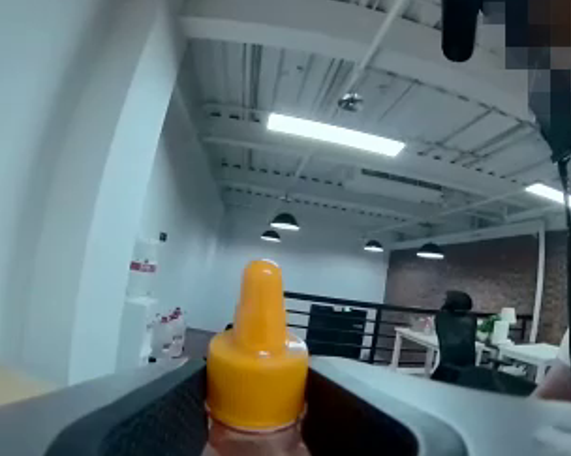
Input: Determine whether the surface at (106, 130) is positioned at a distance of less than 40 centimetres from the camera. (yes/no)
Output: no
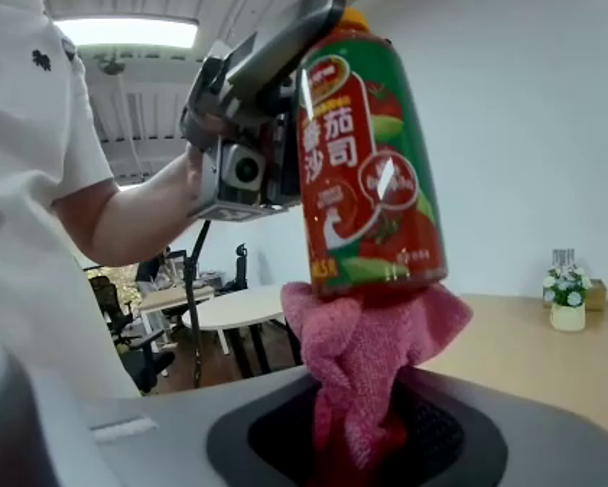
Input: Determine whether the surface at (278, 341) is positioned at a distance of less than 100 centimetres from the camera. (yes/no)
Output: no
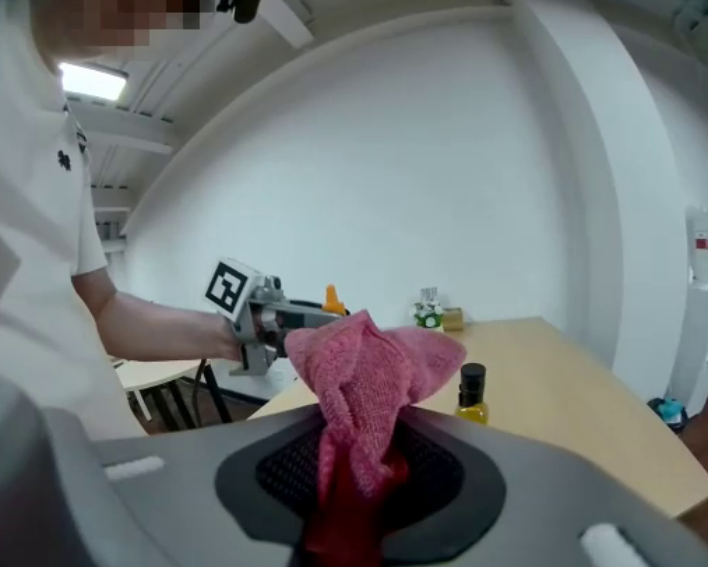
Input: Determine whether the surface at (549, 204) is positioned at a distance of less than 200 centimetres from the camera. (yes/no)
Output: yes
